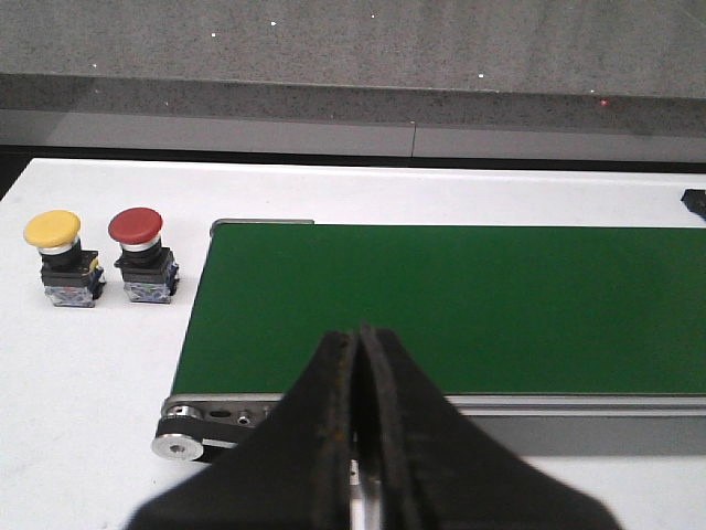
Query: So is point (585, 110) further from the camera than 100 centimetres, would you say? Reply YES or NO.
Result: NO.
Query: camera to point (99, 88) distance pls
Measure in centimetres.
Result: I'd say 54.1 centimetres.
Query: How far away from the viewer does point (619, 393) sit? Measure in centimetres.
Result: Approximately 32.2 centimetres.
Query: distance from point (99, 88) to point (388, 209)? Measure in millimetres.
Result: Around 311 millimetres.
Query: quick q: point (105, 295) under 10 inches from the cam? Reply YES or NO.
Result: NO.
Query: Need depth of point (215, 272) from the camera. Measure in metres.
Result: Roughly 0.380 metres.
